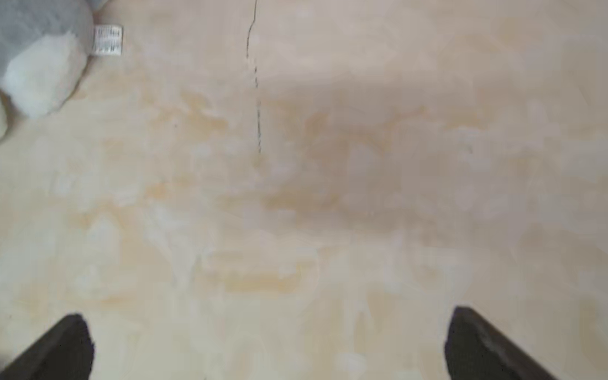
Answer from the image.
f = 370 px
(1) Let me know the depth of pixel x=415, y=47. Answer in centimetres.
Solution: Approximately 32.7 centimetres.
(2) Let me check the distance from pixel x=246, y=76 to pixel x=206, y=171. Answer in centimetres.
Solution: Approximately 8.6 centimetres.
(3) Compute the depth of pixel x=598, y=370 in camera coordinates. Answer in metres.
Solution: Approximately 0.265 metres.
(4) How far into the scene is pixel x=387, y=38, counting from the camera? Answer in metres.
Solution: Approximately 0.328 metres.
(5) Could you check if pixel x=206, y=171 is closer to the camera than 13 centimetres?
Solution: No.
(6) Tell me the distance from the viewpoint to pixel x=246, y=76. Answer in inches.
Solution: Approximately 12.1 inches.
